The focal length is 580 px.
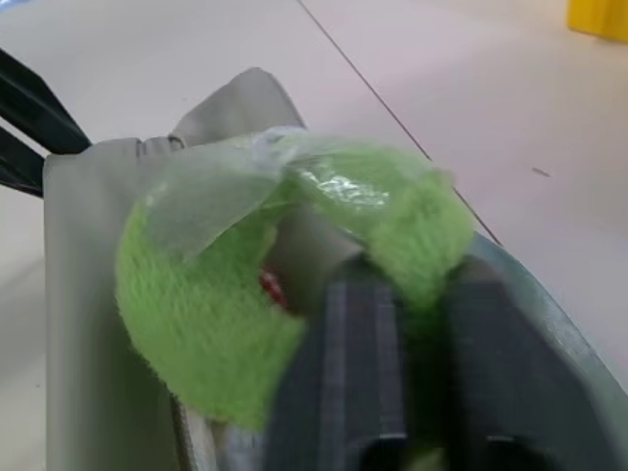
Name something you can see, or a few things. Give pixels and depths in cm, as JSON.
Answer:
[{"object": "keychain", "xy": [225, 309], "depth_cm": 10.2}]

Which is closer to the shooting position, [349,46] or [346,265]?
[346,265]

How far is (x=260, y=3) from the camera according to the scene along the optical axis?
1.708 feet

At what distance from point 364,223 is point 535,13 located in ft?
1.373

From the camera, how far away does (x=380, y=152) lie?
9.6cm

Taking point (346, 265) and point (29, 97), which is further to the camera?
point (29, 97)

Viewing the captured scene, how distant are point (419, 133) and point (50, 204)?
0.270 m

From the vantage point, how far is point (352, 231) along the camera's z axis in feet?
0.302

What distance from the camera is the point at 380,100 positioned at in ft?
1.336

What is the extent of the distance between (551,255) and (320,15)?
0.986 feet

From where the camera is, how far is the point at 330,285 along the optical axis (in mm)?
81

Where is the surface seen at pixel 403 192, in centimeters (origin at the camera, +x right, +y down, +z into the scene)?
(1.4, -0.7, 8.8)

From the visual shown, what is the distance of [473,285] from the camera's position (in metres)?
0.076

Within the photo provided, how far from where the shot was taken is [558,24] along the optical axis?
1.383 feet

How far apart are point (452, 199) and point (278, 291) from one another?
0.144 ft

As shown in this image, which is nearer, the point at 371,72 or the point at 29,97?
the point at 29,97

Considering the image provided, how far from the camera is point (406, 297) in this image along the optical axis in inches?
3.13

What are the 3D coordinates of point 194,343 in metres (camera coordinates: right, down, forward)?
(-0.021, 0.019, 0.102)
